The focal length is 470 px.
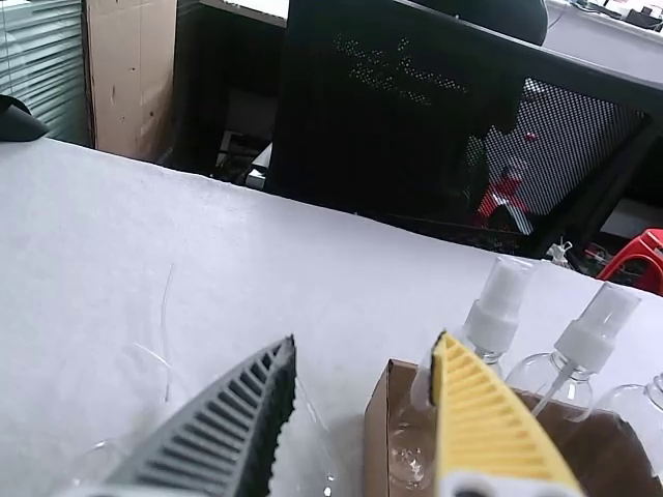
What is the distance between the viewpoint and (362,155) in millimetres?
770

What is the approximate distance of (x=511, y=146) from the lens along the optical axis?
736mm

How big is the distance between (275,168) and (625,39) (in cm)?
181.5

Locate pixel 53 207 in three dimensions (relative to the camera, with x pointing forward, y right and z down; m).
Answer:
(0.497, -0.296, -0.045)

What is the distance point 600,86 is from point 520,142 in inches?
4.99

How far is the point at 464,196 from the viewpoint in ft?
2.62

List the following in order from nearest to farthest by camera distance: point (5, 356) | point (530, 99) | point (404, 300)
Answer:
point (5, 356) → point (404, 300) → point (530, 99)

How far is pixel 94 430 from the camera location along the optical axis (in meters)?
0.31

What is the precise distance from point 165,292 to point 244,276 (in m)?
0.08

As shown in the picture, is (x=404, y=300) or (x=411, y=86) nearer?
(x=404, y=300)

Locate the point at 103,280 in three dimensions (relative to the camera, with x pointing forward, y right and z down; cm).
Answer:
(42.6, -20.9, 2.7)

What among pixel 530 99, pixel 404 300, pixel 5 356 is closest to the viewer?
pixel 5 356

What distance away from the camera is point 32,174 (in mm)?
537

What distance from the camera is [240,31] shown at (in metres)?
1.93

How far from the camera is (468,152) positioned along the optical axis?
75.2 cm

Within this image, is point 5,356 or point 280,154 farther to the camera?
point 280,154

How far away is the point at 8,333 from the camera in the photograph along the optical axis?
35.7 cm

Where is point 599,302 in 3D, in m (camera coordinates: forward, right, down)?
(0.244, 0.138, 0.027)

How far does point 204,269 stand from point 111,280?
0.08m

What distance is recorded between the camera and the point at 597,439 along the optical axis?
33.2 centimetres

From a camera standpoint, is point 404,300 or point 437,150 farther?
point 437,150

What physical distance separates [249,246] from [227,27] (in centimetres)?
172.0

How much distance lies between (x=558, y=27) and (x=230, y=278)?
2.03 meters
